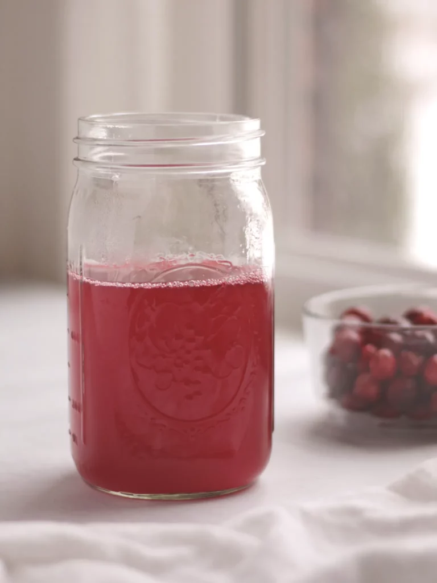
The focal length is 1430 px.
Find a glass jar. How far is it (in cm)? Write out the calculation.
Location: (169, 306)
Opposite edges: (169, 114), (172, 495)
Apparent size = sqrt((172 - 169)**2 + (495 - 114)**2) = 381 px
Actual size ~ 17.2 cm
Distance from the camera = focal length * actual size / apparent size = 1430 * 17.2 / 381 = 64.6 cm
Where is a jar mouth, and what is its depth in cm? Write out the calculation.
Location: (168, 140)
Opposite edges: (74, 140), (259, 140)
Apparent size = 259 - 74 = 185 px
Actual size ~ 8.4 cm
Distance from the camera = focal length * actual size / apparent size = 1430 * 8.4 / 185 = 64.9 cm
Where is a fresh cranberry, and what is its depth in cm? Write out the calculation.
Location: (339, 380)
Opposite edges: (330, 395), (347, 365)
Apparent size = sqrt((347 - 330)**2 + (395 - 365)**2) = 34 px
Actual size ~ 1.8 cm
Distance from the camera = focal length * actual size / apparent size = 1430 * 1.8 / 34 = 75.7 cm
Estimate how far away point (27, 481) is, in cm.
68.3
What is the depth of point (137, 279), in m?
0.644
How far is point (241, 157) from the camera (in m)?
0.651
